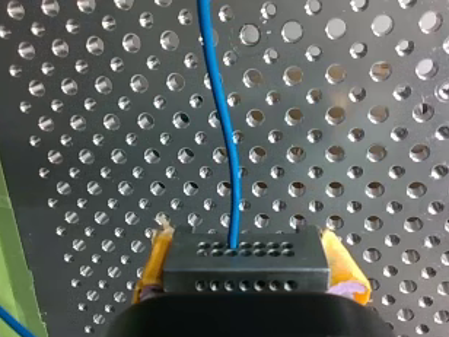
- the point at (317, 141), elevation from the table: 0.0 cm.
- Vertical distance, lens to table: 21.6 cm.
